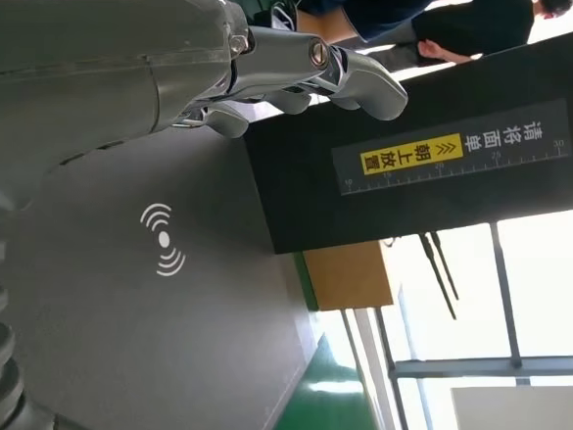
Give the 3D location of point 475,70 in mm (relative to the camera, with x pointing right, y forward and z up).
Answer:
(151, 332, 116)

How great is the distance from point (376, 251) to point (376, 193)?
16.6cm

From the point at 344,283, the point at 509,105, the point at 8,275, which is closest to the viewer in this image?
the point at 8,275

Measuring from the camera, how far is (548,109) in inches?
12.59

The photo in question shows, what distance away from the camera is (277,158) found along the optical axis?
1.351 ft

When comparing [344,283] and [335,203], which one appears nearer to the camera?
[335,203]

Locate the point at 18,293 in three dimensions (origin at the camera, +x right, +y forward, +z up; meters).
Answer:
(-0.123, 0.195, -0.036)

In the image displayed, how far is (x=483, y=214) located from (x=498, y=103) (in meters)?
0.092

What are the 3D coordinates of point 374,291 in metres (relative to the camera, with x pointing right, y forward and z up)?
(0.116, 0.550, -0.100)

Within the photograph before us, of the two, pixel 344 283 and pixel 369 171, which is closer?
pixel 369 171

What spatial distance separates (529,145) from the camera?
12.99 inches

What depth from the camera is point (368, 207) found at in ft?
1.281

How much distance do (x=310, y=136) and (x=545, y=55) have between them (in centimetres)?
19.7

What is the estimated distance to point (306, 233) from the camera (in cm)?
42.1

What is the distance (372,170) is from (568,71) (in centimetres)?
16.7

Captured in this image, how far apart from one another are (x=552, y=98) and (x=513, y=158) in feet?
0.170

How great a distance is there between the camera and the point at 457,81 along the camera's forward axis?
1.111ft

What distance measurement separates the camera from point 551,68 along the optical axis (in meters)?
0.313

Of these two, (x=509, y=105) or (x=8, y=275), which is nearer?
(x=8, y=275)

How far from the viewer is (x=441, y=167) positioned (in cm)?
35.9

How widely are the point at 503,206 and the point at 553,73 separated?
0.108m

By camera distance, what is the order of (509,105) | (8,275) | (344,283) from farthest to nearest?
1. (344,283)
2. (509,105)
3. (8,275)

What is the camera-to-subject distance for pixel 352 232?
40.2 cm
